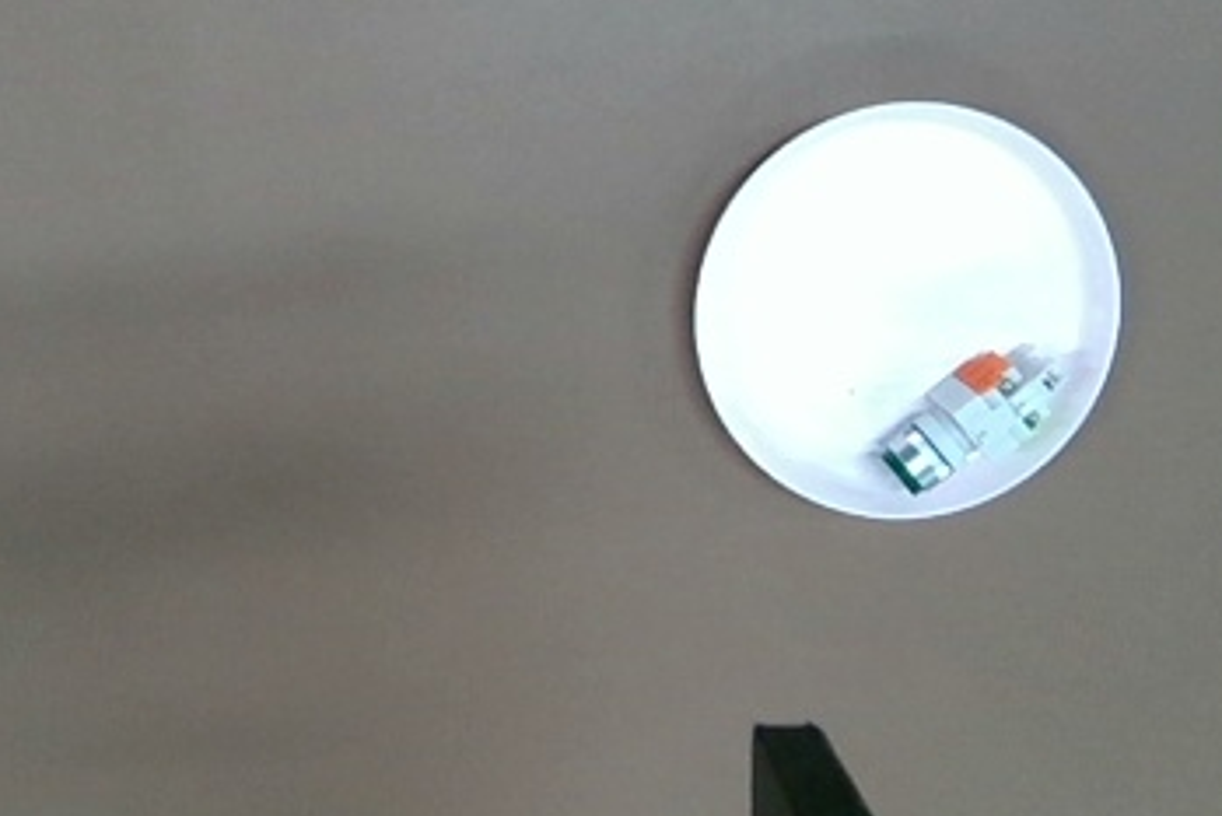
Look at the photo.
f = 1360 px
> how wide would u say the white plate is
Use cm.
18.4 centimetres
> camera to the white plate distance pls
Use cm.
60.0 centimetres
